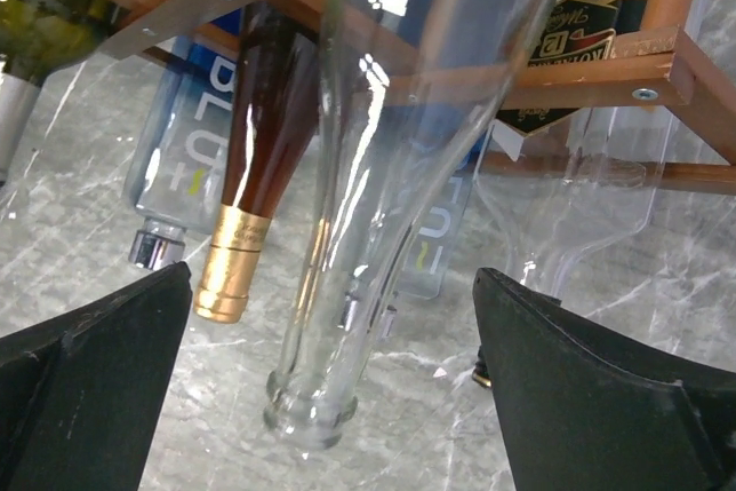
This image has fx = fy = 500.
Q: The gold foil cap at (220, 301) and the rack at (657, 72): which is further from the camera? Tell me briefly.
A: The gold foil cap, I'd say.
Q: The gold foil cap at (220, 301) less wide than 0.055 m? Yes or no?
A: yes
Q: Give the true size of the gold foil cap at (220, 301) along its longest axis. Tell me briefly.
A: 0.061 m end to end.
